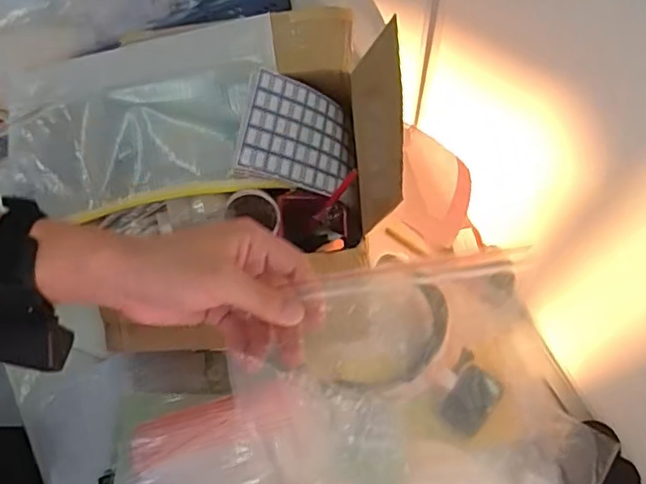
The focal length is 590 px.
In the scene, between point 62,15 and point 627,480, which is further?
point 62,15

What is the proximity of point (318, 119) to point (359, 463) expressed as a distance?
37.3 cm

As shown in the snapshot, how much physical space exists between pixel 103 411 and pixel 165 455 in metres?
0.15

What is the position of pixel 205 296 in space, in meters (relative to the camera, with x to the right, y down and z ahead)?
(-0.073, 0.034, 0.369)

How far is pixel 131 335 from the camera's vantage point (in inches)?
24.87

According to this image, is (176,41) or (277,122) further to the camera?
(176,41)

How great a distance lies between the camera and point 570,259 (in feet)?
1.92

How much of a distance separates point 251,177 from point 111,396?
1.033ft

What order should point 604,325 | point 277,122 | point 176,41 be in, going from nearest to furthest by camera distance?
point 604,325
point 277,122
point 176,41

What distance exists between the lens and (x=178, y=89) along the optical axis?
0.69 metres

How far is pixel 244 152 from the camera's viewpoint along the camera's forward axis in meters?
0.64

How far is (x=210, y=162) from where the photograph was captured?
68.5 centimetres

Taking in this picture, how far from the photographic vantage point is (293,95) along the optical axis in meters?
0.66

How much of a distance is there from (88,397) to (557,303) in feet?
1.81

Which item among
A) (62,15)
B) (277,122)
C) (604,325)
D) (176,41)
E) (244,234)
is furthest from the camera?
(62,15)

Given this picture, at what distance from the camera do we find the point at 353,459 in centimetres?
58.0

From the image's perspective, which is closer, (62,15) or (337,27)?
(337,27)

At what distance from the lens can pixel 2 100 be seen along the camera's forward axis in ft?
2.65

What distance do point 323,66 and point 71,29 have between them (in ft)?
1.35

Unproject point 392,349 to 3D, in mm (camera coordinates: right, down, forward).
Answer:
(83, 128, 695)

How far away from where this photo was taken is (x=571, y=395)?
2.146 feet

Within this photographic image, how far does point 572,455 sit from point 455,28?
18.26 inches

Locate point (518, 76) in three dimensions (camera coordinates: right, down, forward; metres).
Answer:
(0.183, -0.154, 0.556)
